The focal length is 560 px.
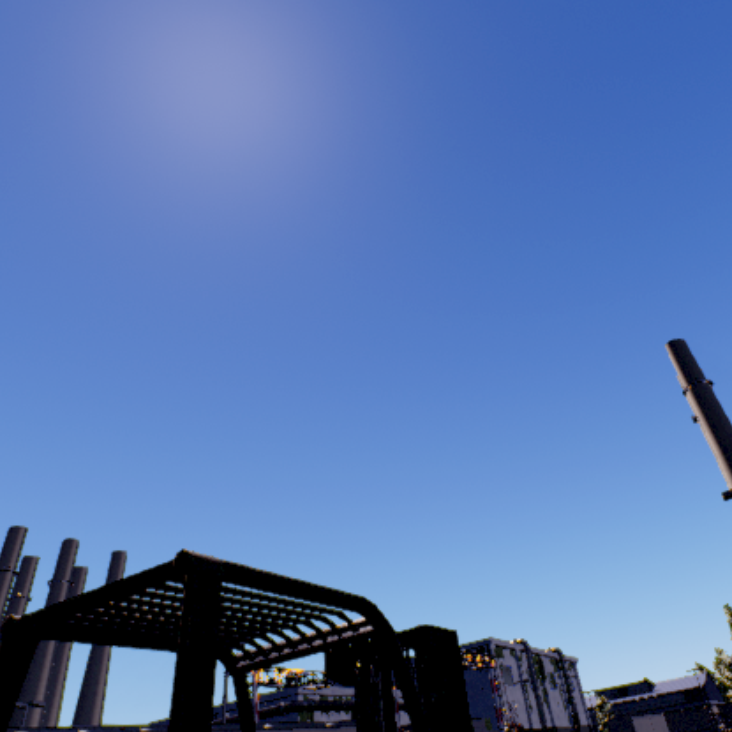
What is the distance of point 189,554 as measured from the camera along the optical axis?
171 centimetres

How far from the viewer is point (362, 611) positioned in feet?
7.59

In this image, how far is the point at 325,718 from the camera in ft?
214

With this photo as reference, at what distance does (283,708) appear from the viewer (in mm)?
61485

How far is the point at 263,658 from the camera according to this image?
104 inches

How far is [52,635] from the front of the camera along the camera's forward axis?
84.1 inches

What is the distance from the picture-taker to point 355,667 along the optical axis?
3.20 m

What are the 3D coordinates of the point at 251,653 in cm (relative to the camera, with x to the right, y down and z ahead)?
(-47, 126, 268)

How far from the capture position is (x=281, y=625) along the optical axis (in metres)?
2.43

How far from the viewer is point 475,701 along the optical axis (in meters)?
80.5
